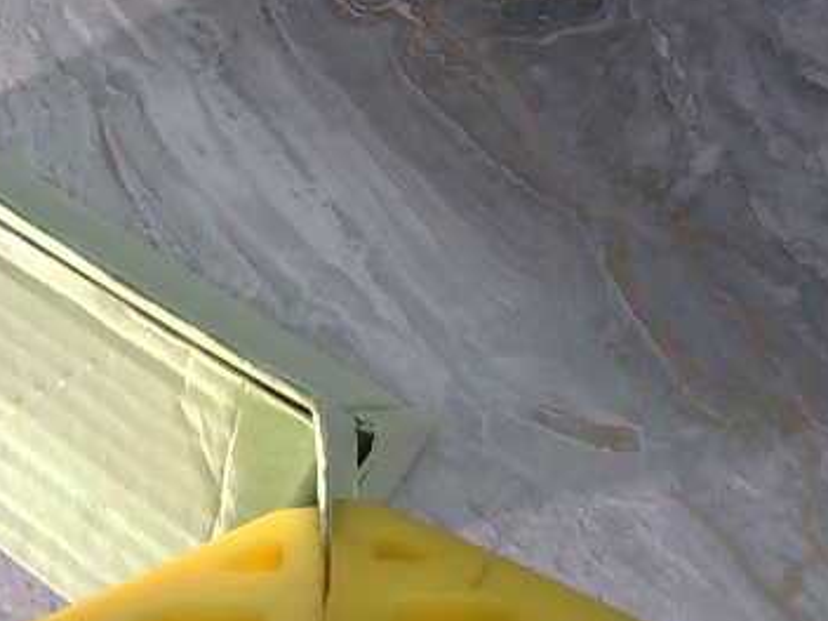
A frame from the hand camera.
how far do the fingers have to go forward to get to the pale green paper box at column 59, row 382
A rough figure will do.
1in.
Is the gripper's aim off the pale green paper box by no more than 1.8in?
[a] Yes
[b] No
a
